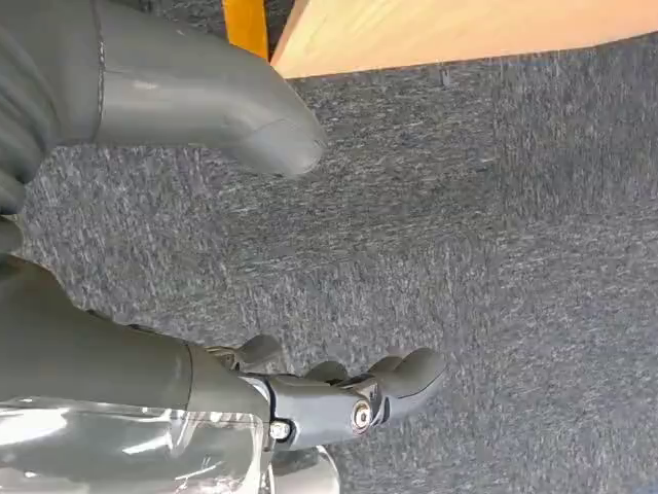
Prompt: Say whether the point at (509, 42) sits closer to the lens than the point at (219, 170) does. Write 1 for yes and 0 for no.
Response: 1

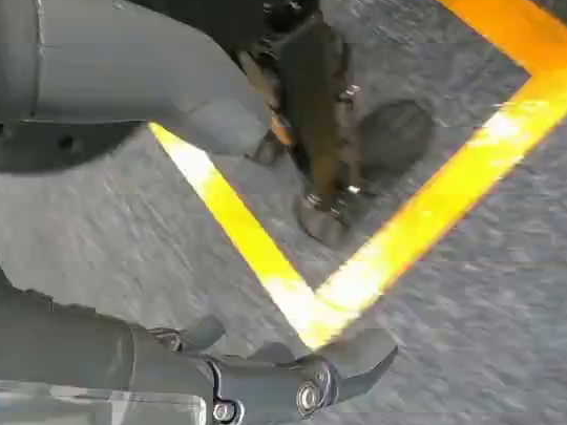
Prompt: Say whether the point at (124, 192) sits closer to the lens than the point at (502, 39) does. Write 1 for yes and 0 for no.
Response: 0

